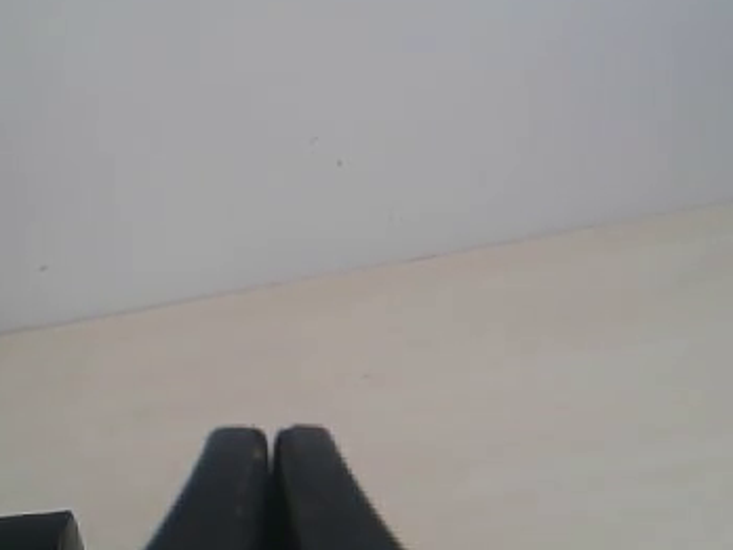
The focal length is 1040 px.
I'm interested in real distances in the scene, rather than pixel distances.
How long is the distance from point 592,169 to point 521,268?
3.46 inches

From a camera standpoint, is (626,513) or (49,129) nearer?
(626,513)

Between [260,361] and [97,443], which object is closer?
[97,443]

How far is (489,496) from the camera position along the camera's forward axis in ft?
1.606

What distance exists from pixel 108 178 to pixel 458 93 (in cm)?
23.4

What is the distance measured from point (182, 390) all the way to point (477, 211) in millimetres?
243

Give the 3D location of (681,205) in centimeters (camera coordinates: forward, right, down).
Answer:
(74.1, 21.5, -4.9)

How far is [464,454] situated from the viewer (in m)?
0.519

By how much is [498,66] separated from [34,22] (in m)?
0.293

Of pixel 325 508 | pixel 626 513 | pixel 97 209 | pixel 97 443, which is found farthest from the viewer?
pixel 97 209

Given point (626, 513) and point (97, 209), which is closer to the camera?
point (626, 513)

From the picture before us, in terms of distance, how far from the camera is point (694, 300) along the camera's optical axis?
63.1 centimetres

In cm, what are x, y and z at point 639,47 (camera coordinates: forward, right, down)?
(68.2, 17.4, -14.7)

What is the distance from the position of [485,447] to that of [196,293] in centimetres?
26.4

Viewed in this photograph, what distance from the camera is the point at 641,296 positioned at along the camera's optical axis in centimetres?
64.4

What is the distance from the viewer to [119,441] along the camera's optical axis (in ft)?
1.835

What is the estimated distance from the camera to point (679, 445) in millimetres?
510

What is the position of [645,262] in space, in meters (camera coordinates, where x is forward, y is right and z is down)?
(0.682, 0.176, -0.009)

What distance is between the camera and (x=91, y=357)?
64.8 centimetres

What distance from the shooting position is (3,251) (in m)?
0.671

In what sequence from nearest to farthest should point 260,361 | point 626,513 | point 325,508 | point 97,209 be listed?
1. point 325,508
2. point 626,513
3. point 260,361
4. point 97,209

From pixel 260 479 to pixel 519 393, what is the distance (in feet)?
1.548

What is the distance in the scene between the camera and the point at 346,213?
2.299 feet
